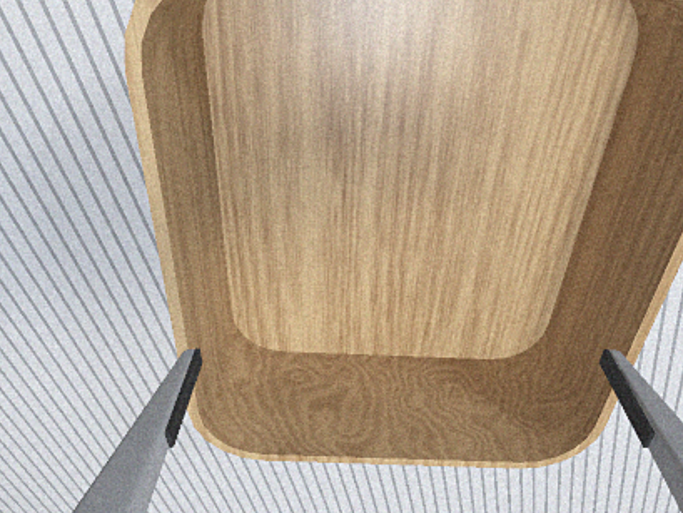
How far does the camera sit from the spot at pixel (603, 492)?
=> ~15.9 inches
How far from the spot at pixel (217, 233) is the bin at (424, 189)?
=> ~4.3 inches
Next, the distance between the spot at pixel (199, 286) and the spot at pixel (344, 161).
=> ~3.6 inches
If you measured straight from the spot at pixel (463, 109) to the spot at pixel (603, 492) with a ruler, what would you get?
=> ~13.3 inches
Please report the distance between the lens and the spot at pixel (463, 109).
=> ~9.5 inches
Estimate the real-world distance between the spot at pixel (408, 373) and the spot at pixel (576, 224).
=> ~5.1 inches
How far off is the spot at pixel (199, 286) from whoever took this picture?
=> ~9.4 inches
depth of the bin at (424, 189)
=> ~10.4 inches
